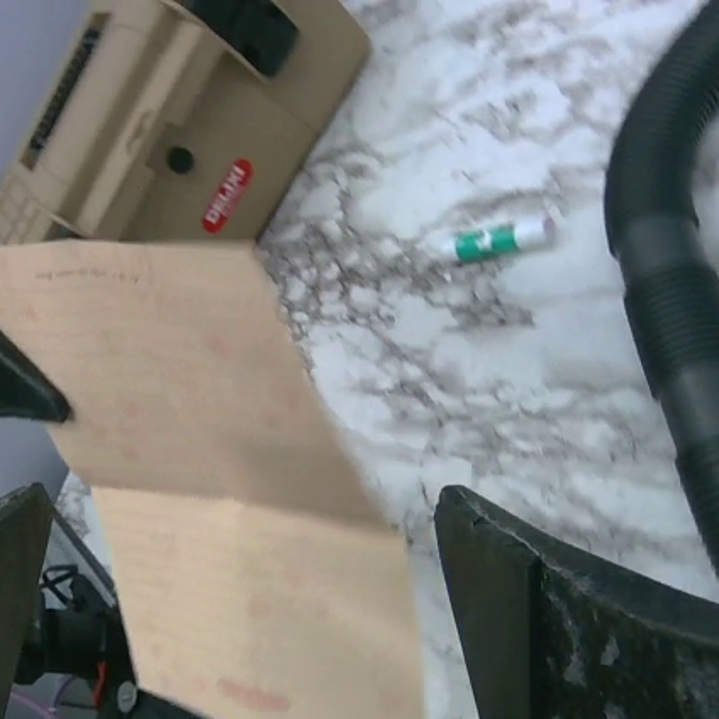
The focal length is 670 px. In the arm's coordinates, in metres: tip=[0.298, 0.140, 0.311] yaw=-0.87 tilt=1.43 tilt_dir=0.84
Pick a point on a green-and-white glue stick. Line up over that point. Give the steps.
Green-and-white glue stick: pixel (529, 233)
Spot straight below the gripper: (671, 646)
Error right in the image ≈ -0.007 m
Error up in the image ≈ 0.271 m
Image right, in the arm's axes = (cos(yaw), sin(yaw)) = (cos(-0.87), sin(-0.87)) = (0.645, -0.764)
Image up, in the arm's axes = (-sin(yaw), cos(yaw)) = (0.764, 0.645)
Move = error right × image right + error up × image up = -0.007 × (0.645, -0.764) + 0.271 × (0.764, 0.645) = (0.203, 0.180) m
Target = tip + move = (0.298, 0.140) + (0.203, 0.180) = (0.501, 0.320) m
Distance to move = √(0.203² + 0.180²) = 0.271 m
Lined up to begin with (within 0.02 m)? 0.271 ≥ 0.02, so no
